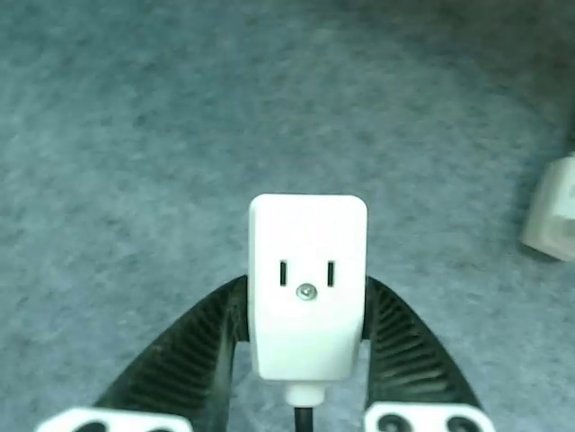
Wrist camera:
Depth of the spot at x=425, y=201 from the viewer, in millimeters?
221
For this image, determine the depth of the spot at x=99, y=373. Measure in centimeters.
20.5
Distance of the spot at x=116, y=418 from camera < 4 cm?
no
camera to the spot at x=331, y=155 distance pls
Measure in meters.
0.220
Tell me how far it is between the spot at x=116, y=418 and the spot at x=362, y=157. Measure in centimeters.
17.6
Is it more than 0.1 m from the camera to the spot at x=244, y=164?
yes
